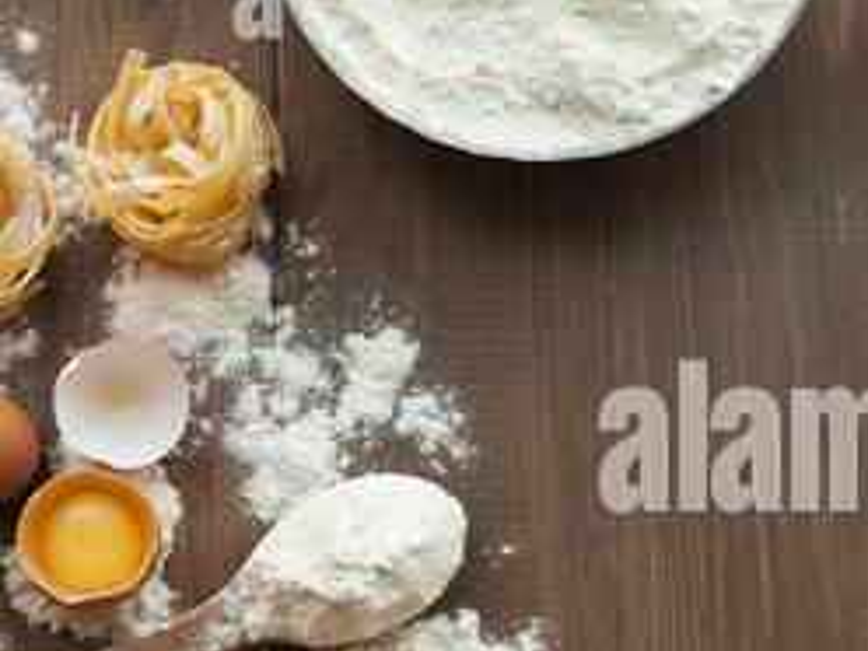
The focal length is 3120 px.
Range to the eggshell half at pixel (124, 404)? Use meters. 1.019 m.
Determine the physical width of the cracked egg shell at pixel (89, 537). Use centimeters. 4.3 cm.
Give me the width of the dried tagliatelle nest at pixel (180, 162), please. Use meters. 0.063 m.
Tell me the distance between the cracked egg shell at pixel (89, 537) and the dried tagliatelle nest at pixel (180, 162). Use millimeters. 124 mm.
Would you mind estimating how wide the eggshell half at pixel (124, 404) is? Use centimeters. 4.4 cm.
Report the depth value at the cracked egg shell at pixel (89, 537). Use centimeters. 101.0 cm.
